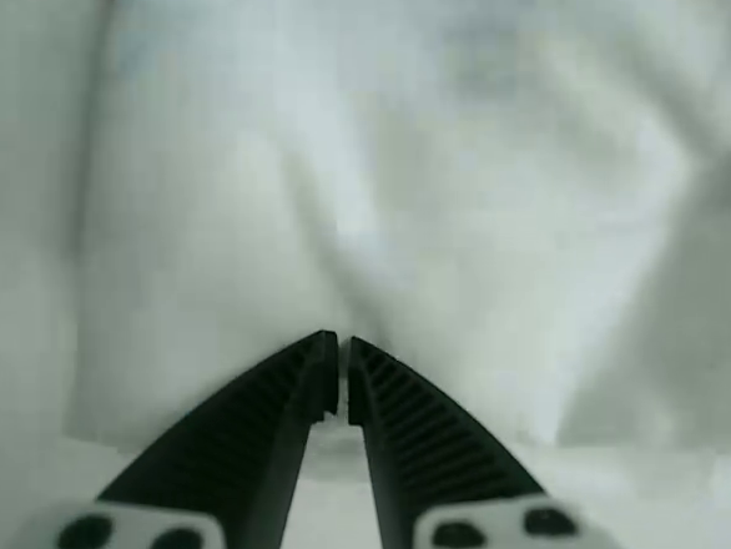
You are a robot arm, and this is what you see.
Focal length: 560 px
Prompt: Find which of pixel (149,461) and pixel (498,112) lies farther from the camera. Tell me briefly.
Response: Pixel (498,112) is further away.

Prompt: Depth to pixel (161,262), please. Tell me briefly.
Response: It's about 15.8cm away.

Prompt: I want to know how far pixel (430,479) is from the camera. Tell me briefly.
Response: Approximately 9.0cm.

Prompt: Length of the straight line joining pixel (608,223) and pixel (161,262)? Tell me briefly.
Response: About 13.1cm.

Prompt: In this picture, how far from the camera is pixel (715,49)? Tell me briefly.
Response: I'd say 17.6cm.

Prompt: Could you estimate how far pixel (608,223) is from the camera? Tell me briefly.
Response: Close to 17.0cm.

